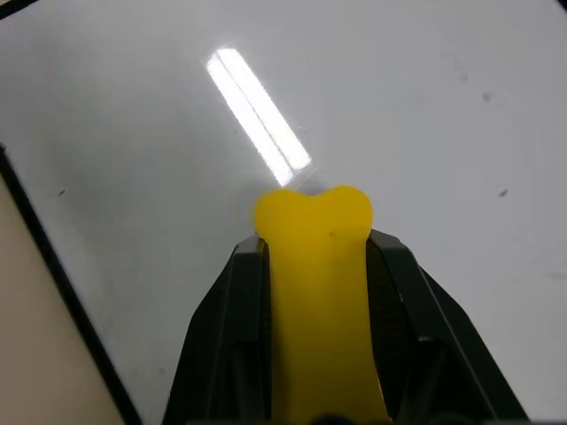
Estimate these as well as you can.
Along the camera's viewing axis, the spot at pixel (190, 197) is 0.120 m out.
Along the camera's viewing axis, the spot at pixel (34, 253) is 0.114 m out.
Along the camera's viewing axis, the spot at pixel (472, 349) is 0.061 m out.
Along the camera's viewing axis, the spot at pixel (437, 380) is 0.063 m out.
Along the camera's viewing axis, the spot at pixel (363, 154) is 0.127 m out.
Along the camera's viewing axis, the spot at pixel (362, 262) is 0.088 m out.
